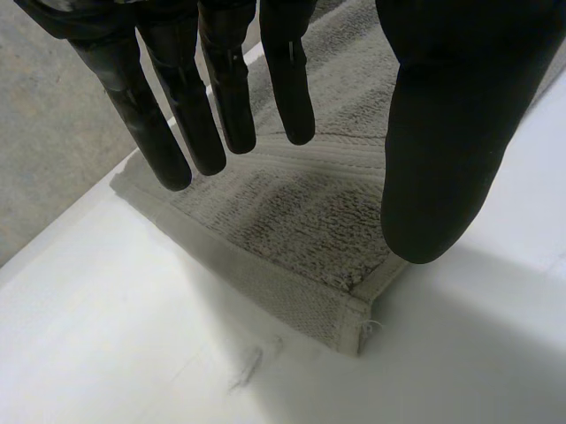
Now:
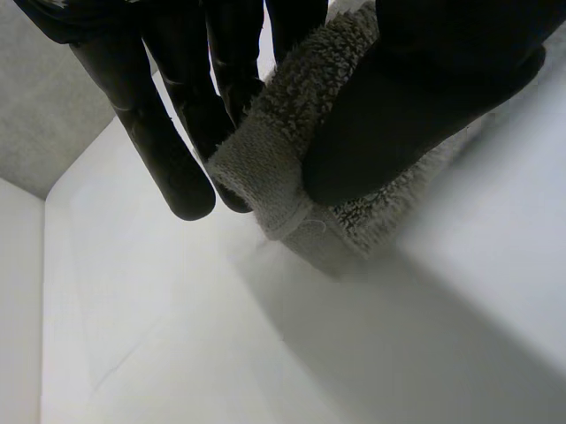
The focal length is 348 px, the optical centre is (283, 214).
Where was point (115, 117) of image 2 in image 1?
[87, 191]
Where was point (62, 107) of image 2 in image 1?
[24, 178]
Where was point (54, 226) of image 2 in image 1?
out of view
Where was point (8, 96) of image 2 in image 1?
out of view
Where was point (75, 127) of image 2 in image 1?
[38, 201]
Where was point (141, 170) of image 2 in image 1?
[94, 248]
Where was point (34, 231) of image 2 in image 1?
out of view
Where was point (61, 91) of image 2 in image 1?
[26, 161]
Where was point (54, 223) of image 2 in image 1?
out of view
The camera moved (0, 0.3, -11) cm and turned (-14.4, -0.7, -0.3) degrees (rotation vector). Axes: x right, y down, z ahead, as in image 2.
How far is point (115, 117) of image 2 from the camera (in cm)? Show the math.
Match in image 1: (87, 191)
Lens distortion: small
Corrected for the turn = (87, 191) rotated by (14.4, 0.7, 0.3) degrees = (83, 99)
Disparity in x = 83 - 115 = -32 px
Pixels from centre = 83 - 283 = -200 px
Depth = (focal length × move right - pixels from centre × move ahead) / disparity = (348 × 0 - (-200) × (-11)) / (-32) = (0 - 2200) / (-32) = -2200 / (-32) = 68.8 cm
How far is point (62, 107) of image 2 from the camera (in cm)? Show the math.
Match in image 1: (24, 178)
Lens distortion: small
Corrected for the turn = (24, 178) rotated by (14.4, 0.7, 0.3) degrees = (16, 85)
Disparity in x = 16 - 62 = -46 px
Pixels from centre = 16 - 283 = -267 px
Depth = (focal length × move right - pixels from centre × move ahead) / disparity = (348 × 0 - (-267) × (-11)) / (-46) = (0 - 2937) / (-46) = -2937 / (-46) = 63.8 cm
